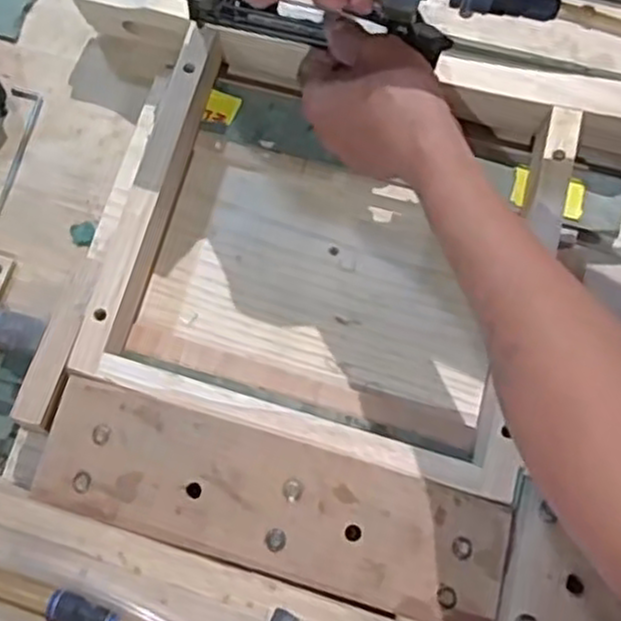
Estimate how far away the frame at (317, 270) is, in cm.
53.4
